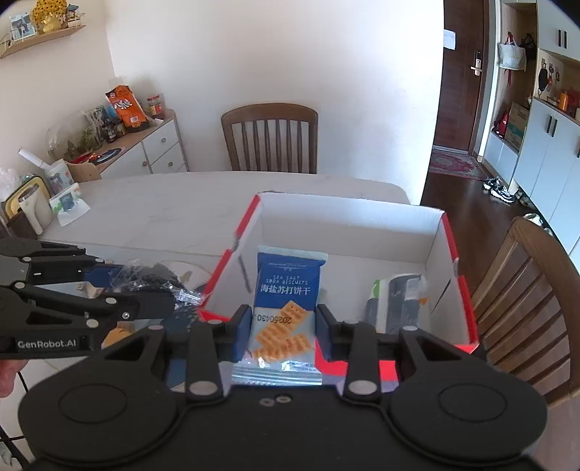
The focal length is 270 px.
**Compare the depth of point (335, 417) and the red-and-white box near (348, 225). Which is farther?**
the red-and-white box near (348, 225)

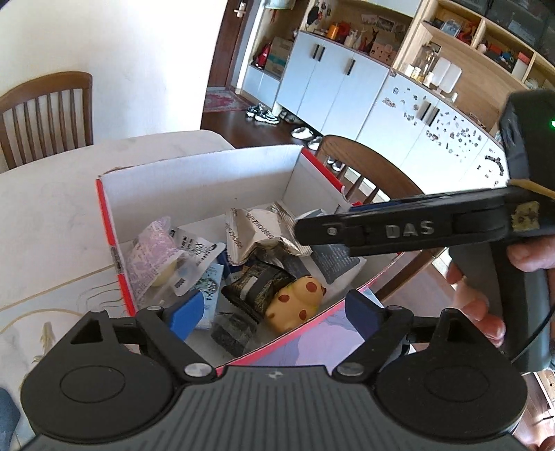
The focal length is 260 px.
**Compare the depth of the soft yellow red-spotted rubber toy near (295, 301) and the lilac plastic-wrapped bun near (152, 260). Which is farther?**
the soft yellow red-spotted rubber toy

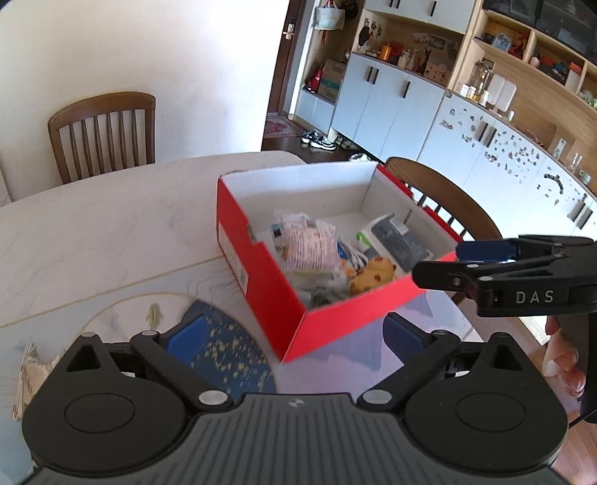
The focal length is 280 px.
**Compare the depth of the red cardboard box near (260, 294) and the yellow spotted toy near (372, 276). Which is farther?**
the yellow spotted toy

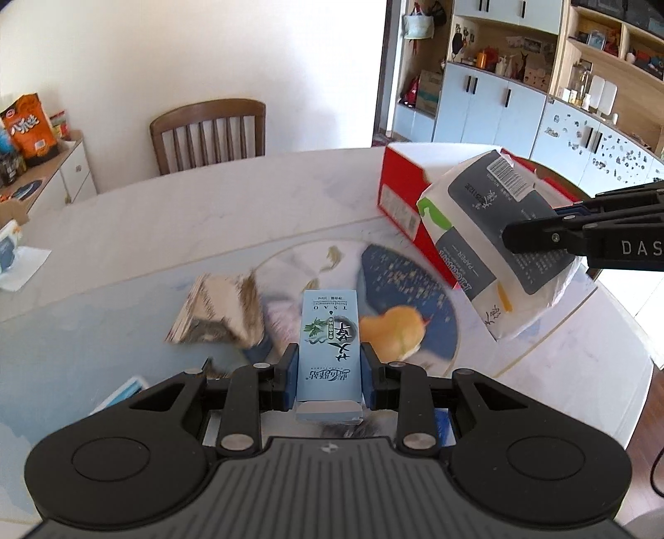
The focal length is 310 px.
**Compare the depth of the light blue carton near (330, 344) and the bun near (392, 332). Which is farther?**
the bun

